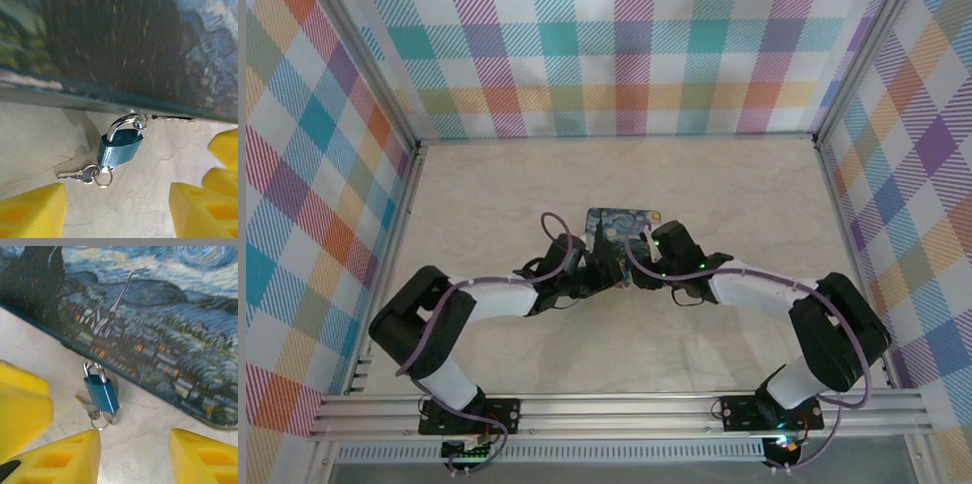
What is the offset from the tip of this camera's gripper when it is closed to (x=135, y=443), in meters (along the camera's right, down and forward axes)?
(0.005, 0.026, 0.058)

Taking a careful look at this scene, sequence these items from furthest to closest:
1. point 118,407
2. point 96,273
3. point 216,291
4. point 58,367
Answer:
point 58,367 > point 118,407 > point 96,273 > point 216,291

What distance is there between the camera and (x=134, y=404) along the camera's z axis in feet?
0.514

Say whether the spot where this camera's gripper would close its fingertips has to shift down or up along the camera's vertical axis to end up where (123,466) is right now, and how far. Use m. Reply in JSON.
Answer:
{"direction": "down", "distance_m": 0.043}

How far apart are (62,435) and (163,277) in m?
0.149

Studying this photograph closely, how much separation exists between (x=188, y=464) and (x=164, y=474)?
0.091m

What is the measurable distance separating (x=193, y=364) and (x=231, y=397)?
18 mm

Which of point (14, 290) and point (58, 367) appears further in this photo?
point (58, 367)

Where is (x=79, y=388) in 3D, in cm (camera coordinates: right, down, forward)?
(-3.5, 2.1, 17.5)

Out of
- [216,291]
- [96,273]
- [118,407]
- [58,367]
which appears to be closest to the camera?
[216,291]

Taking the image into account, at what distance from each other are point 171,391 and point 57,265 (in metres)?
0.091

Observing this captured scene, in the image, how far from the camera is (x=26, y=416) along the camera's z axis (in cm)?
9.1

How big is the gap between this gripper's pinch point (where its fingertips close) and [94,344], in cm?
4.9

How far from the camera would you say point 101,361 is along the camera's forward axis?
91 mm

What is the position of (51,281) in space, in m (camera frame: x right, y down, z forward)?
(-0.037, -0.046, 0.109)

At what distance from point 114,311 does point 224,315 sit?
48 millimetres

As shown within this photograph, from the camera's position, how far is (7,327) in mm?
217

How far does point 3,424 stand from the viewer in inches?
3.15

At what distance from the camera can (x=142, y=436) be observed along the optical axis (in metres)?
0.150

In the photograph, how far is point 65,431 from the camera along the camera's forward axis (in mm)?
172

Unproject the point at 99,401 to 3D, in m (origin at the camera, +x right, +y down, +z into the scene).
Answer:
(-0.014, 0.026, 0.141)

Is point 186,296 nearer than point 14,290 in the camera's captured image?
Yes

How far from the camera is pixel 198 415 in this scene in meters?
0.073

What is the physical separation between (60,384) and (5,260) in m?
0.102

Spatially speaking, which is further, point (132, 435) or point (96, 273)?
point (132, 435)

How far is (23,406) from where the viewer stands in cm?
8.9

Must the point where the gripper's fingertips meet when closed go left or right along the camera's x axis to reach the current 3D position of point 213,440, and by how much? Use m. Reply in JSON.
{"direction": "right", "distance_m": 0.030}
